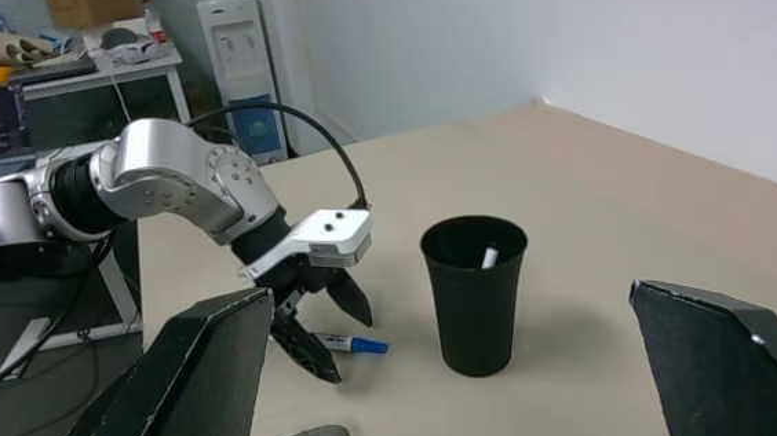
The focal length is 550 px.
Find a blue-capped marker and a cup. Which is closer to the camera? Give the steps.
Blue-capped marker: pixel (343, 343), depth ≈ 48.2 cm
Cup: pixel (474, 297), depth ≈ 39.3 cm
Comparison: 39.3 < 48.2
Closer: cup
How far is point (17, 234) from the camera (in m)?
0.394
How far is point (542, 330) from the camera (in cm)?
47.2
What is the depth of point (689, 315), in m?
0.084
